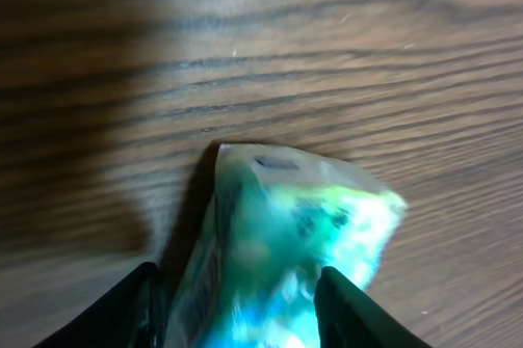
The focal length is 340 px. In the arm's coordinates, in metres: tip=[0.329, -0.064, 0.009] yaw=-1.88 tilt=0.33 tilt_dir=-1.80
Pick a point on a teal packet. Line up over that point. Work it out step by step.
Teal packet: at (304, 214)
Spot straight below the gripper: (235, 280)
Gap right in the picture ≈ 0.017 m
Gap up in the picture ≈ 0.022 m
Picture right, in the arm's axes = (cos(yaw), sin(yaw)) = (cos(-1.88), sin(-1.88)) = (-0.304, -0.953)
Picture up, in the arm's axes = (-sin(yaw), cos(yaw)) = (0.953, -0.304)
Move = gap right × picture right + gap up × picture up = 0.017 × (-0.304, -0.953) + 0.022 × (0.953, -0.304) = (0.016, -0.023) m
New position = tip + move = (0.329, -0.064) + (0.016, -0.023) = (0.345, -0.087) m
Distance to move = √(0.016² + (-0.023)²) = 0.028 m
Lined up before moving (within 0.02 m)? 0.028 ≥ 0.02, so no
